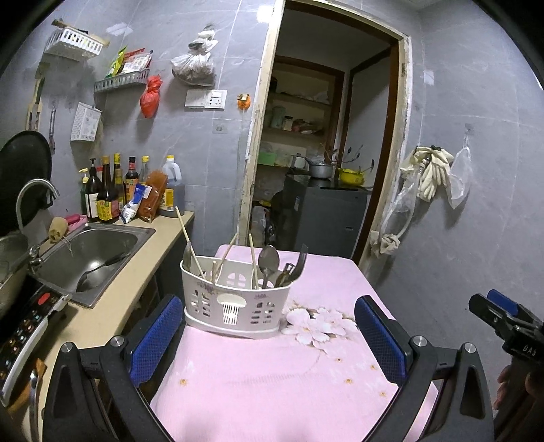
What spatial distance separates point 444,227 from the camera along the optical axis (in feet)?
2.19

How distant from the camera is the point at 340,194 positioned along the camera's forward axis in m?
1.31

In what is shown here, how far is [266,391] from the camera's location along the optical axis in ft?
0.84

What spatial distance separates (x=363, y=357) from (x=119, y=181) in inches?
39.88

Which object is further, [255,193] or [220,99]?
[255,193]

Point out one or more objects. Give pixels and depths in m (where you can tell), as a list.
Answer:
- white slotted utensil caddy [235, 303]: 0.317 m
- open doorway [326, 170]: 1.525 m
- steel sink [85, 252]
- pink flowered tablecloth [272, 381]: 0.278 m
- cooker panel [24, 326]
- metal spoon [269, 260]: 0.350 m

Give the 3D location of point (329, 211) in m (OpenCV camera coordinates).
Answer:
(0.401, -0.165, 1.346)

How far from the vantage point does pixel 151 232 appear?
2.144ft

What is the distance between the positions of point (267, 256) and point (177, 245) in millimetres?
745

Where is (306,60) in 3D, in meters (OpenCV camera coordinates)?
(0.381, -1.792, 1.542)

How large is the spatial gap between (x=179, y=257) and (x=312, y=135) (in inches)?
70.19

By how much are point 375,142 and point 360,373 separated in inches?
59.09

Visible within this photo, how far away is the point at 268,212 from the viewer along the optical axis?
1987 mm

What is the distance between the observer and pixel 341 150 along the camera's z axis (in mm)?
1830

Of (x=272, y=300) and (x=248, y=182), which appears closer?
(x=272, y=300)

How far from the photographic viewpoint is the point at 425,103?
2.277ft

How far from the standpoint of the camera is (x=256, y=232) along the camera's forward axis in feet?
6.29
